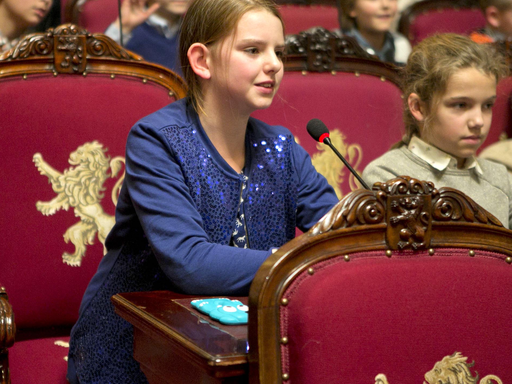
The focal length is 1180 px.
* **the carved wood ornament located at (405, 210) distance to camera (m):** 2.10
* **the boy raising hand located at (157, 3) z distance from camera (m):** 4.10
* **lens-to-red velvet chair located at (338, 103) distance (m):** 3.04
* **the carved wood ornament located at (405, 210)–the red upholstered seat back located at (62, 171) distance (m):** 0.96
* **the spot at (82, 118) camera depth (m):** 2.78
* **true distance the spot at (228, 130) to the red velvet chair located at (338, 103) (m):** 0.66
* **depth at the red upholstered seat back located at (62, 171) (m):** 2.76
* **point-to-point distance the spot at (215, 144)–the boy raising hand located at (157, 3) (m):** 1.74
